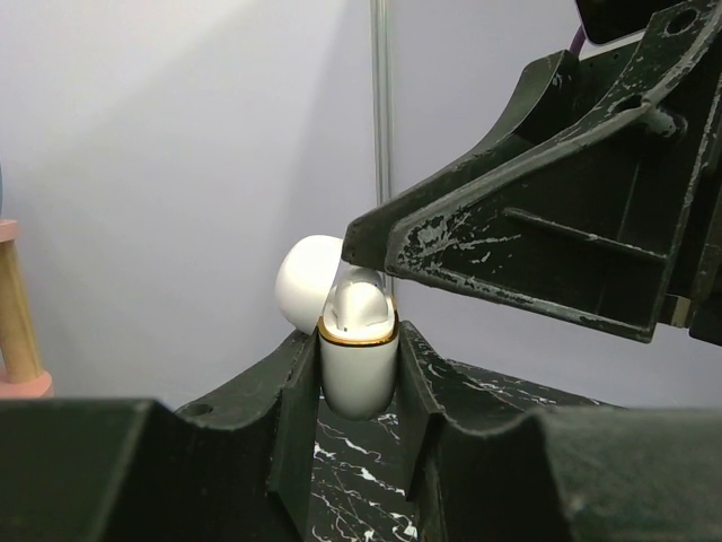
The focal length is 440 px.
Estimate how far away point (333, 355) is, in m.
0.12
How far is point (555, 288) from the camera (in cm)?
12.4
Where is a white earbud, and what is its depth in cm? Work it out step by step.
Pixel: (357, 322)
Edge pixels: (304, 240), (387, 405)
Span in pixels = sqrt((387 - 304)^2 + (405 - 240)^2) = 185 px
Real span ≈ 5.1 cm
Distance from the camera = focal length * real span / span in pixels = 440 * 5.1 / 185 = 12.1 cm
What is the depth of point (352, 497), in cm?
54.2
